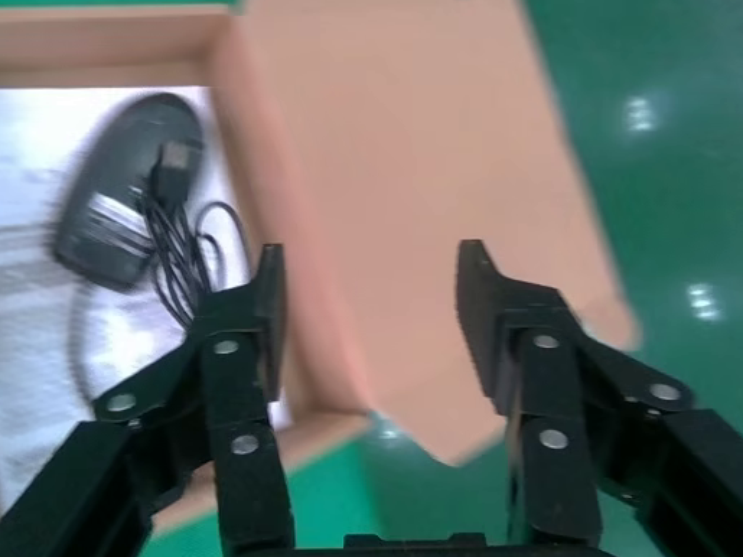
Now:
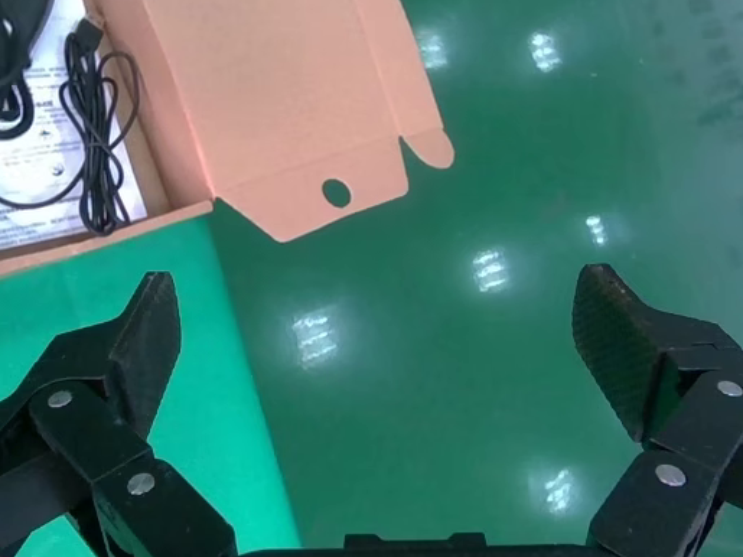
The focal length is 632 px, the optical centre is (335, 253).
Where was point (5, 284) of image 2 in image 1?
hidden
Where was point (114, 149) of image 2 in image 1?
hidden
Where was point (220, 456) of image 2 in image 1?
out of view
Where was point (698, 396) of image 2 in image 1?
on the gripper
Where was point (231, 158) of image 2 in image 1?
[378, 352]
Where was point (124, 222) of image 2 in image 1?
hidden
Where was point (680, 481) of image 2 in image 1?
on the gripper
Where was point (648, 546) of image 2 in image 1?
on the gripper
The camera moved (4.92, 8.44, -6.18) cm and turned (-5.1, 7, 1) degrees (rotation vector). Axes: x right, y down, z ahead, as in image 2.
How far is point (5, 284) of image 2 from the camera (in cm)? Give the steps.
In image 1: hidden, so can't triangulate
Depth ≈ 36.1 cm
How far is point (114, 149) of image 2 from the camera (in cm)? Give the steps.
In image 1: hidden, so can't triangulate
Depth ≈ 41.4 cm
